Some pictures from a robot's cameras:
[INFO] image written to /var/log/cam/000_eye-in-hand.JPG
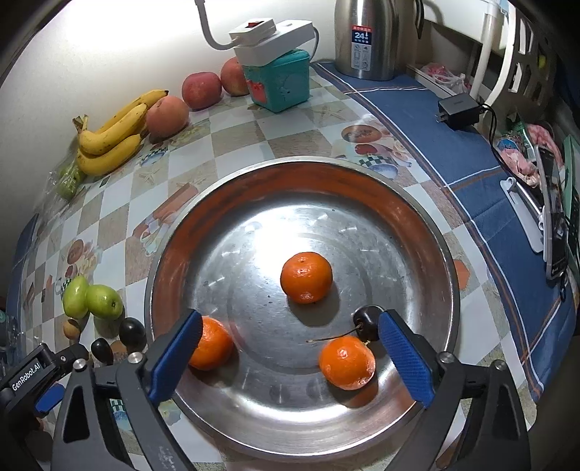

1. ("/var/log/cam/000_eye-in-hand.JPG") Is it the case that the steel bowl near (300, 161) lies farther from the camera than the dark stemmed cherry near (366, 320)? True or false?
true
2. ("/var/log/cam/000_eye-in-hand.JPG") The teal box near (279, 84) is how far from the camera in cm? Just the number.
23.5
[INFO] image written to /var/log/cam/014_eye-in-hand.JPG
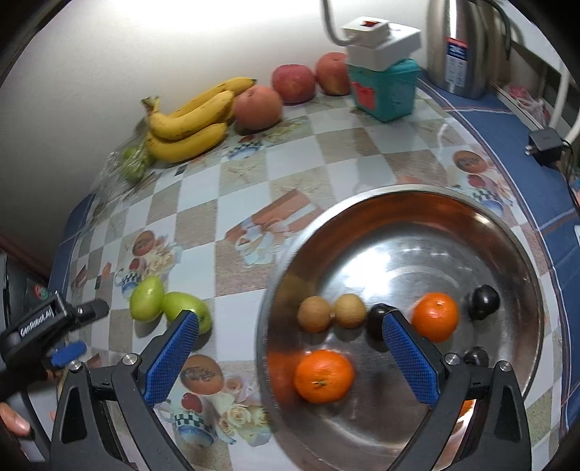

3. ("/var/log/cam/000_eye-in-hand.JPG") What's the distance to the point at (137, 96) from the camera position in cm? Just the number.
29.0
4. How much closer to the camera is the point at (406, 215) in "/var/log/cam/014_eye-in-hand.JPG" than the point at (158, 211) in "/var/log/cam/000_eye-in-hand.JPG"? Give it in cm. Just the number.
5.4
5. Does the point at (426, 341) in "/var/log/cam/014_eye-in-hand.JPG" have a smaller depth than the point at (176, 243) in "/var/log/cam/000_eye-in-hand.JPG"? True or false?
true
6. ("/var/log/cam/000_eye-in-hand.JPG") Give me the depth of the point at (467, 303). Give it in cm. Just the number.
14.5
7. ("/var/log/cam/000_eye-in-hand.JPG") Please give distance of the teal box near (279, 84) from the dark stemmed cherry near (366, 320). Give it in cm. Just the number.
28.9
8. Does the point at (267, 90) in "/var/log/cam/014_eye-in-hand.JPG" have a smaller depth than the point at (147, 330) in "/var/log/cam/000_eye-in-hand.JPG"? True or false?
false
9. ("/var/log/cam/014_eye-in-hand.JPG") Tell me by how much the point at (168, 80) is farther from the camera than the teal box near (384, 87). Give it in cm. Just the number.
10.2
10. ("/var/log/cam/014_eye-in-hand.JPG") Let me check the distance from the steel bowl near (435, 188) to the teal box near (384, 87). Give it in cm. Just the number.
14.9
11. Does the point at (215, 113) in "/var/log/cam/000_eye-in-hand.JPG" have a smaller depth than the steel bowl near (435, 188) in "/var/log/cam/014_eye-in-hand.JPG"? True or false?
false
